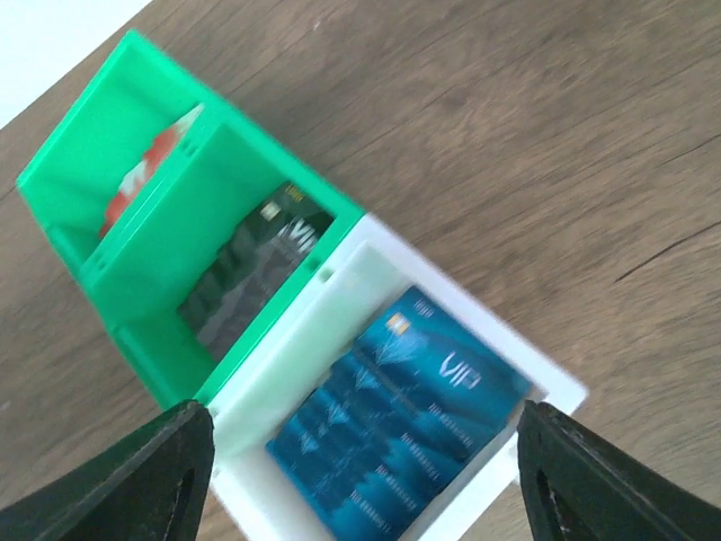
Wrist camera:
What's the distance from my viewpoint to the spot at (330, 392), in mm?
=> Roughly 256 mm from the viewpoint.
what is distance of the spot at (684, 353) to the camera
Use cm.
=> 21.9 cm.
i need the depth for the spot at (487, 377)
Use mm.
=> 235 mm, roughly.
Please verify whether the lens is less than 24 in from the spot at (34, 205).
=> yes
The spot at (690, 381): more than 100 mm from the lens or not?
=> yes
